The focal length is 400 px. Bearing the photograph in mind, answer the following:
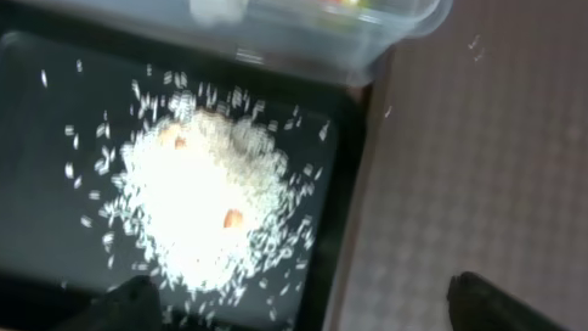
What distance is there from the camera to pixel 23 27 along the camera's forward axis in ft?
0.88

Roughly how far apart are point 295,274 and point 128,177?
0.13m

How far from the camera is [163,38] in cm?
27.0

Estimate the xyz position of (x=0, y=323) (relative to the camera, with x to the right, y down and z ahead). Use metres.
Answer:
(-0.165, 0.088, 0.224)

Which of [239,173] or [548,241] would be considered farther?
[548,241]

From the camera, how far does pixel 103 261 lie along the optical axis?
26.6 cm

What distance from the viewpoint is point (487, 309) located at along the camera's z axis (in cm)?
7.7

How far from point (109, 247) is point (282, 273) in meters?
0.12

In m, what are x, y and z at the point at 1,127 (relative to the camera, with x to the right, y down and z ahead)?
(-0.198, -0.026, 0.267)

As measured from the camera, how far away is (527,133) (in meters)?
0.31

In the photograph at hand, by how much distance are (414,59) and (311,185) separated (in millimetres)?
129

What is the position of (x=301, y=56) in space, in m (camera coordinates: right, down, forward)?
(0.006, -0.080, 0.288)

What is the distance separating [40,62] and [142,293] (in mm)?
256

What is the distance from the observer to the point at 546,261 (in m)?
0.30

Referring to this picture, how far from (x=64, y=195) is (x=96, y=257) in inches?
1.85

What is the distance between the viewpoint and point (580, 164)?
0.31m

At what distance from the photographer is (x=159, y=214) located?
10.67 inches

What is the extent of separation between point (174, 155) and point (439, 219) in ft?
0.65

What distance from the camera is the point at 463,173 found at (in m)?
0.30

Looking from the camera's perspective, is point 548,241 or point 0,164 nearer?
point 0,164

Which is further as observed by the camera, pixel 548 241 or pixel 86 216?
pixel 548 241
